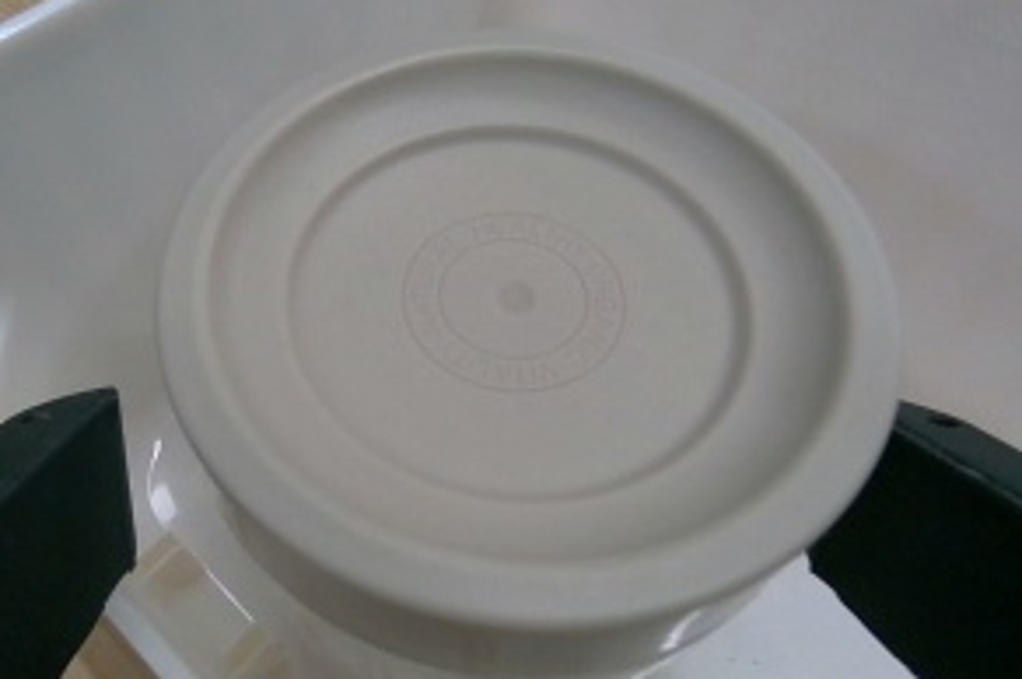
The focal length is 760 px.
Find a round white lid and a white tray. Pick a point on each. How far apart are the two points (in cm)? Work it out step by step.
Round white lid: pixel (530, 327), depth ≈ 8.4 cm
White tray: pixel (950, 71), depth ≈ 11.8 cm
Difference in the image plane ≈ 8.3 cm
Depth difference = 11.8 − 8.4 = 3.4 cm
Straight-line distance = √(difference in the image plane² + depth difference²) = √(8.3² + 3.4²) = 9.0 cm
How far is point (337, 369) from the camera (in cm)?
8.2
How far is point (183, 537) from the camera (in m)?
0.16
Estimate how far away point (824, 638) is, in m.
0.14
